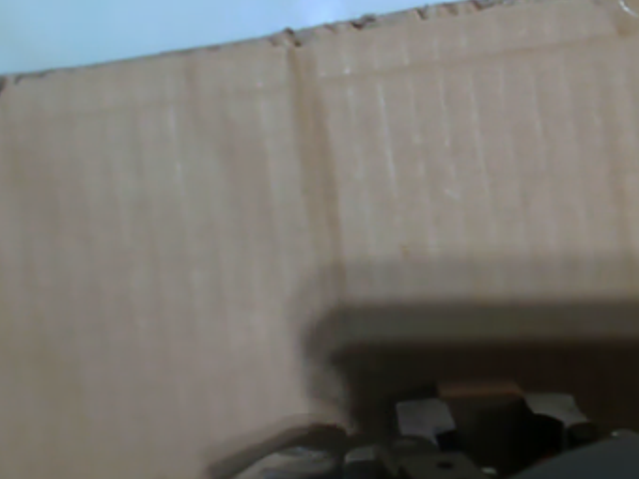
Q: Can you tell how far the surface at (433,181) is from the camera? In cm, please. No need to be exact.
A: 22 cm.
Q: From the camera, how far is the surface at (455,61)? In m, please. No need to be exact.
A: Close to 0.22 m.
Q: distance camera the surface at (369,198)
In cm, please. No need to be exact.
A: Maybe 22 cm.
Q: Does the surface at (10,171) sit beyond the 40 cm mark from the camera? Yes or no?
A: No.
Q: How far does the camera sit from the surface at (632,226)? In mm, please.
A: About 220 mm.
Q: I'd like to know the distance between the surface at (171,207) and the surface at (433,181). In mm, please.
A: It comes to 69 mm.
